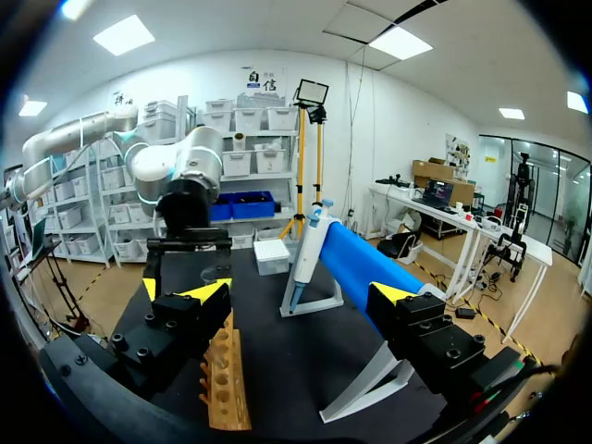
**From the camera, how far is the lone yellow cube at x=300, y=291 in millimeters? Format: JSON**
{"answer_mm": null}

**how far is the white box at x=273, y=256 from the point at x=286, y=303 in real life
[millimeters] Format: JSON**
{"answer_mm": 196}

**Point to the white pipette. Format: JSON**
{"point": [310, 248]}

